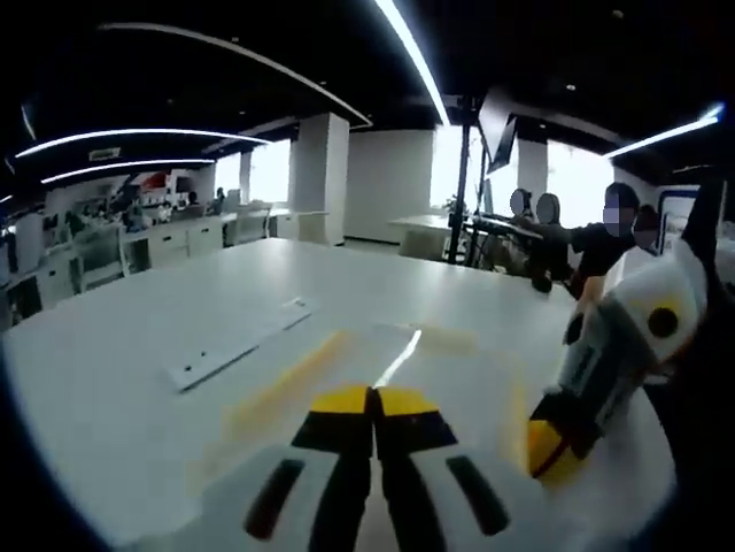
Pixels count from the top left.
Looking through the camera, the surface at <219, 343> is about 1 ft away.
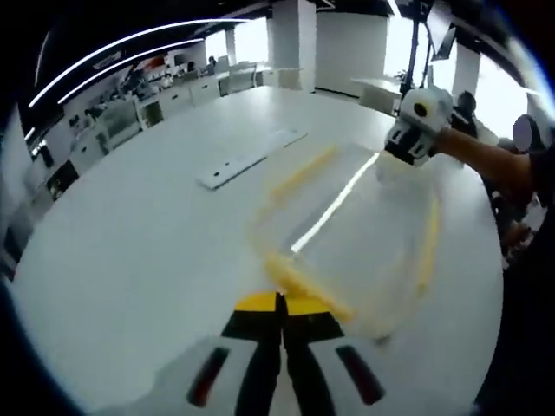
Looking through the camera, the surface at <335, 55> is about 11 ft away.
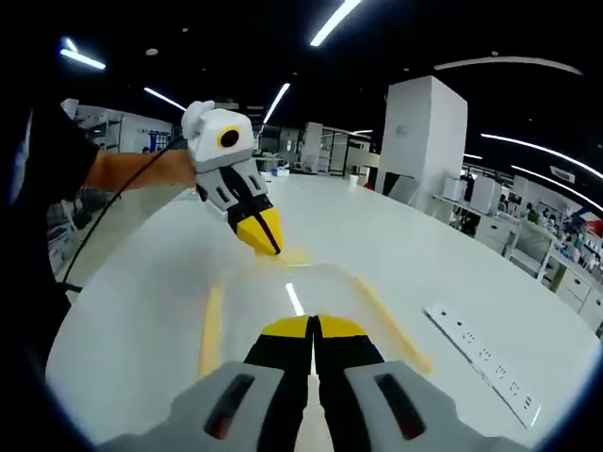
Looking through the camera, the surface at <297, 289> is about 1 ft away.
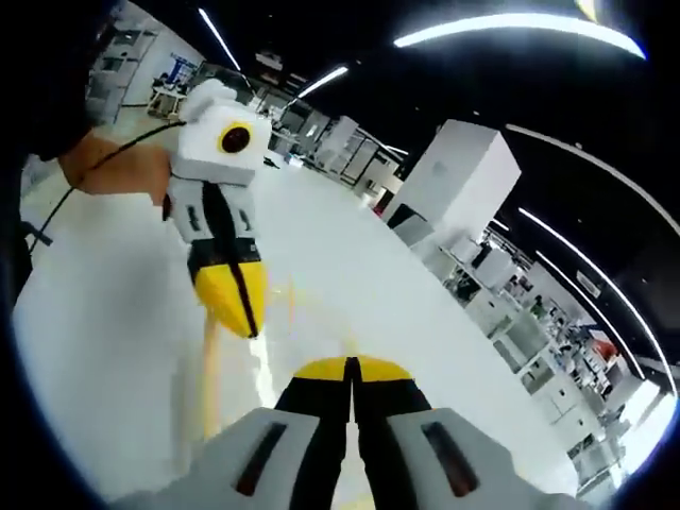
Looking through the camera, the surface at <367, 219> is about 4 ft away.
